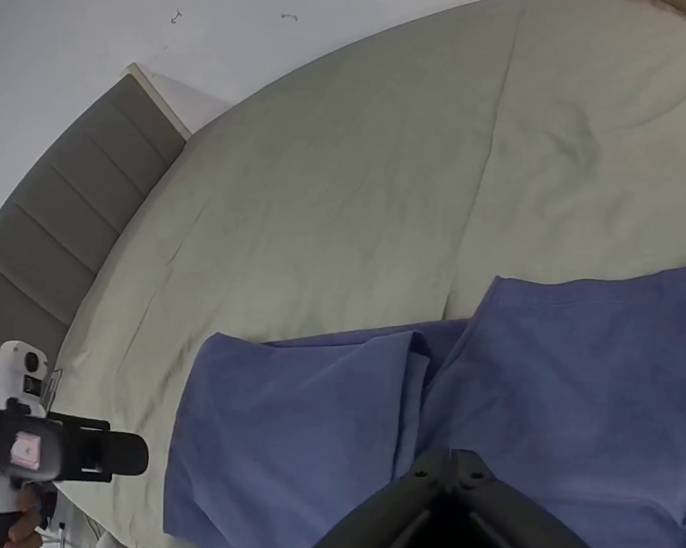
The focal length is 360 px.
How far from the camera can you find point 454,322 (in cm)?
21.8

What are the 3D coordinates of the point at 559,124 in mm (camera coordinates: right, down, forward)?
(200, -153, 293)

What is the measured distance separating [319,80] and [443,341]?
75.2 centimetres

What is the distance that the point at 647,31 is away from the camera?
337 millimetres

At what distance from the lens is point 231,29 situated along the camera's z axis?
978mm

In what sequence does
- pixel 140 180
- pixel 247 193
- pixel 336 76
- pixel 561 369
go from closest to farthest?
pixel 561 369, pixel 247 193, pixel 336 76, pixel 140 180

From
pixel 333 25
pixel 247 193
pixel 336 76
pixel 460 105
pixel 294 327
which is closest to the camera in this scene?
pixel 294 327

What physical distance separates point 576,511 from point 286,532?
0.159m

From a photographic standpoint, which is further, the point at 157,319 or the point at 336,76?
the point at 336,76

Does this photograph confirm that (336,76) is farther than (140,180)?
No

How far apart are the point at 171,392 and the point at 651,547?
0.412m

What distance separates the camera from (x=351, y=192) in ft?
1.267

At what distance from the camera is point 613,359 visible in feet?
0.478

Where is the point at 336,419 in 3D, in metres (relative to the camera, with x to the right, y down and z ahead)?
(-0.006, 0.081, 0.197)

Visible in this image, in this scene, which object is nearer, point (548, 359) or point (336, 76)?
point (548, 359)

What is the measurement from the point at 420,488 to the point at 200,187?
742mm

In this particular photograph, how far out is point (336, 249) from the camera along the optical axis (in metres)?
0.340

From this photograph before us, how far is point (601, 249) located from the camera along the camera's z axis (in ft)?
0.653

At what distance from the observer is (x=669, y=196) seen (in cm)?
18.9

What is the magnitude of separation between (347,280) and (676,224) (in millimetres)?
260

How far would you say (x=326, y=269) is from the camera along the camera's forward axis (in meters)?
0.330

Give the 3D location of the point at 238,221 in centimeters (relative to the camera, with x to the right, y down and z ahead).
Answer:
(-14.7, -7.3, 49.8)

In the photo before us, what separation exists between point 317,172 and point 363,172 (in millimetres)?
81
